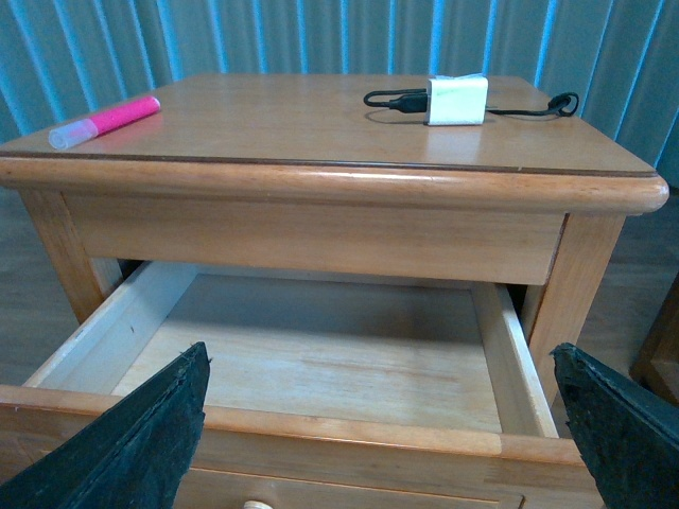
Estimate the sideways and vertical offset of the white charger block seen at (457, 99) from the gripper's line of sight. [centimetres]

9.0 to the right and 0.9 up

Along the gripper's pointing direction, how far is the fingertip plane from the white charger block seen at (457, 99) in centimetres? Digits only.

29.9

